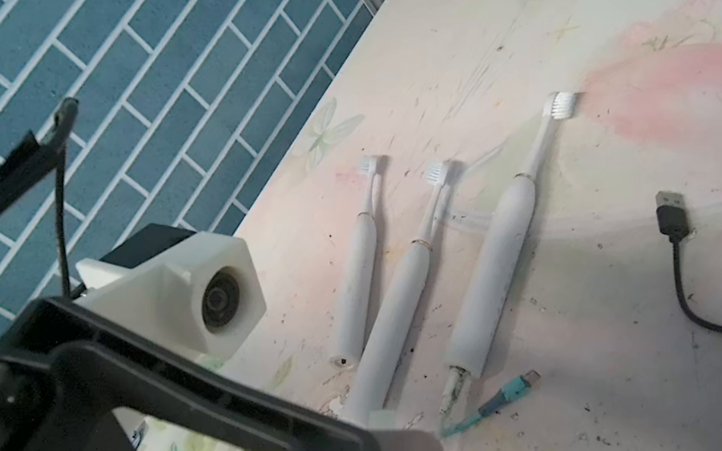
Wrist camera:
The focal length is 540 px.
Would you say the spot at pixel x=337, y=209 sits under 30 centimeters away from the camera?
No.
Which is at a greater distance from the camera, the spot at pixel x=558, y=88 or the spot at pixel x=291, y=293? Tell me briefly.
the spot at pixel x=291, y=293
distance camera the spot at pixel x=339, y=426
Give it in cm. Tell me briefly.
About 9.7 centimeters.
